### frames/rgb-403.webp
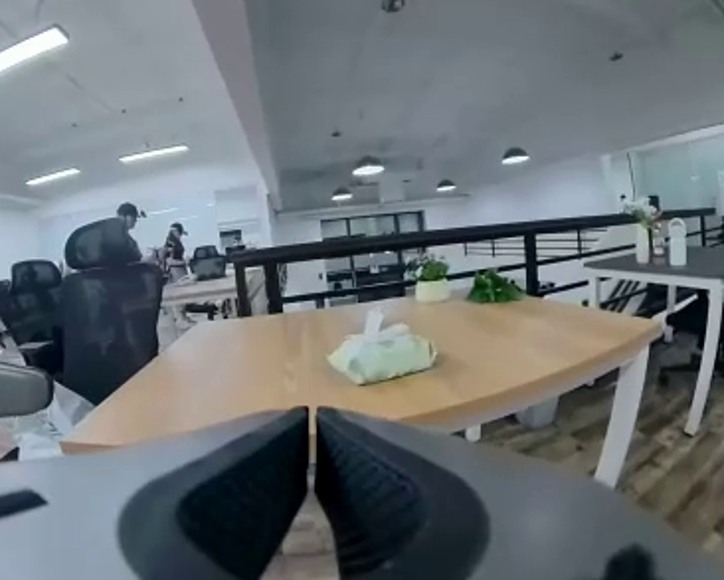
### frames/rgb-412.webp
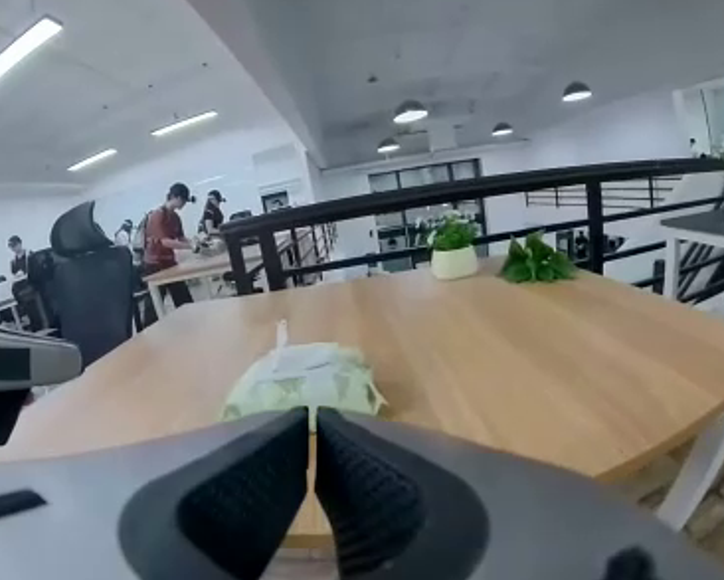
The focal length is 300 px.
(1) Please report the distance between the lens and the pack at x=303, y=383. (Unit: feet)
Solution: 1.0 ft
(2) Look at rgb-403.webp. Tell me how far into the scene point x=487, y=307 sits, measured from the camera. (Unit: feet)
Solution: 3.1 ft
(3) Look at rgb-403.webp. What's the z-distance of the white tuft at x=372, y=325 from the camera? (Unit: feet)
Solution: 1.8 ft
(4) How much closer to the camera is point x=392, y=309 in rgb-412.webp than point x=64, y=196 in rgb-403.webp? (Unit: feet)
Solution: 10.5 ft
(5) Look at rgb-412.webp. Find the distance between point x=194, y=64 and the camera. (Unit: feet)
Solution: 10.9 ft
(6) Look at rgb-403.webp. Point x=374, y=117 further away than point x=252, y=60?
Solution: Yep
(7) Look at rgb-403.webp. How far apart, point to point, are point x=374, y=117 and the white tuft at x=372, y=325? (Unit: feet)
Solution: 17.5 ft
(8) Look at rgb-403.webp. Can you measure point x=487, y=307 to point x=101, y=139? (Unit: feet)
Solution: 21.0 ft
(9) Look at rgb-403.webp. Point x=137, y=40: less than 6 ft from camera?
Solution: Nope
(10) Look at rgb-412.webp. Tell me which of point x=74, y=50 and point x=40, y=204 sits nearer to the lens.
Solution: Point x=74, y=50
